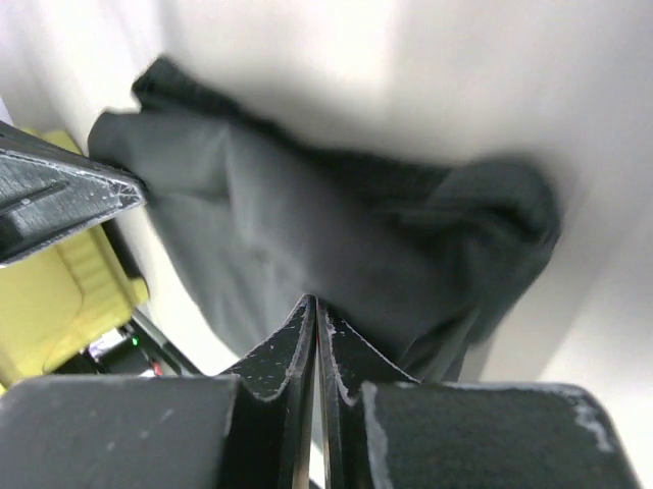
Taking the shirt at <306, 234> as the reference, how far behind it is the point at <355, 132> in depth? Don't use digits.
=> Two centimetres.
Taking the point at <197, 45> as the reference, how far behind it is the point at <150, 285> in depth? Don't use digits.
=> Twenty-six centimetres.
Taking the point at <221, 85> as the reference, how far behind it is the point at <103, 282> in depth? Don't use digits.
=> Twenty-three centimetres.
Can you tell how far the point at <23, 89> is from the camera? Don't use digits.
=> Forty-five centimetres.
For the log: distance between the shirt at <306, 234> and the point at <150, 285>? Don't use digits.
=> Thirty-nine centimetres.
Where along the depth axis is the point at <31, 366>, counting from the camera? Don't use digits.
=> Forty-one centimetres.
